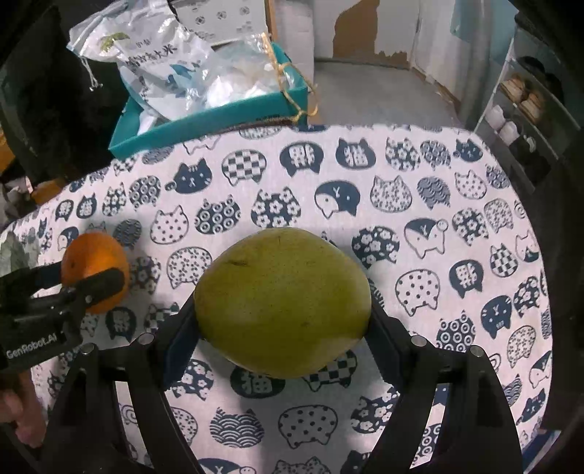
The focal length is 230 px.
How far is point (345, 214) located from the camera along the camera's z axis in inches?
7.18

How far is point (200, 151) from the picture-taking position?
19.9 cm

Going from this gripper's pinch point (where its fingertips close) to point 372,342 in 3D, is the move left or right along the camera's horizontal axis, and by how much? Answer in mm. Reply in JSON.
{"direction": "right", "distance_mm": 40}

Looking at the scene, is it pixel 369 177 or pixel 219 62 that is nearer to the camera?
pixel 369 177

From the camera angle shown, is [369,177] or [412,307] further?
[369,177]

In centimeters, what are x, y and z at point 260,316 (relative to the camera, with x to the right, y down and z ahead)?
(-0.8, 2.9, 7.8)

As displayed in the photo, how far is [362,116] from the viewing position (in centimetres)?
81.6

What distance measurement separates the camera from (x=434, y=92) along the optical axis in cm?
95.4

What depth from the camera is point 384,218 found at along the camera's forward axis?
0.178 metres

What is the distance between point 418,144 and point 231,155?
192 mm

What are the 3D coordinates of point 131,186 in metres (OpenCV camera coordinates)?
(-0.160, -0.053, 0.196)

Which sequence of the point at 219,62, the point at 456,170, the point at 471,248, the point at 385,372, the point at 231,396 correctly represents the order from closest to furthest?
the point at 385,372 → the point at 231,396 → the point at 471,248 → the point at 456,170 → the point at 219,62

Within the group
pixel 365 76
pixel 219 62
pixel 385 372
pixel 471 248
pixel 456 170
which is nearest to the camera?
pixel 385 372

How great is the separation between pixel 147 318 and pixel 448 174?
31.8 centimetres

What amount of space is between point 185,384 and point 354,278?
0.147 m

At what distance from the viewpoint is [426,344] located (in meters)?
0.066

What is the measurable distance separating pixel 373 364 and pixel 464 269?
0.369 ft

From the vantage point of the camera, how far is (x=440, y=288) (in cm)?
14.7

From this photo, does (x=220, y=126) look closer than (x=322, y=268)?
No

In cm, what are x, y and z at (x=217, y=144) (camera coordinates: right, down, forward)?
(-6.3, -8.8, 19.9)

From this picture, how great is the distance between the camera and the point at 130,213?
7.60 inches

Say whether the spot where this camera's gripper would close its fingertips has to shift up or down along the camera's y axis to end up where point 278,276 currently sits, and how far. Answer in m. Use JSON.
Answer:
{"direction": "up", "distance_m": 0.022}

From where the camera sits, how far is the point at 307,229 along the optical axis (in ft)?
0.592

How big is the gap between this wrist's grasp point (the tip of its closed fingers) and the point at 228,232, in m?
0.081

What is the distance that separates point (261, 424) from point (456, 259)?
0.673ft

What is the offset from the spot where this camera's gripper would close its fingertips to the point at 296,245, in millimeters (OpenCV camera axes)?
(5, -33, -40)

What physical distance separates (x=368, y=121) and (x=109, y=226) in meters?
0.941
